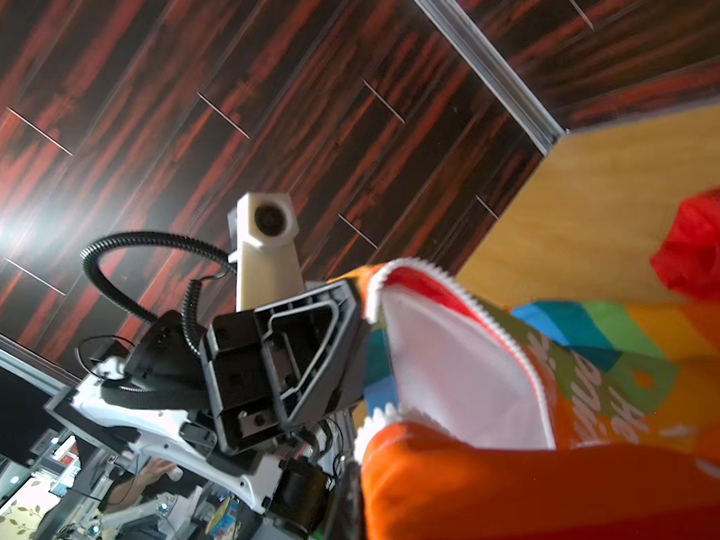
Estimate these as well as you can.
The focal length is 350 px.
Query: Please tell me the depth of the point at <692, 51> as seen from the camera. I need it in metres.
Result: It's 0.447 m away.
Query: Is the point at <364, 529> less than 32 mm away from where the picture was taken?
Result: No
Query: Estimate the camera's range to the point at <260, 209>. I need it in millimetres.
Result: Estimated at 230 mm.
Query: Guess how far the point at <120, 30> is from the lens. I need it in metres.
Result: It's 0.638 m away.
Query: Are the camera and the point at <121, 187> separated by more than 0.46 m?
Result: Yes
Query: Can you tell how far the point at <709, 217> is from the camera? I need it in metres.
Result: Roughly 0.273 m.
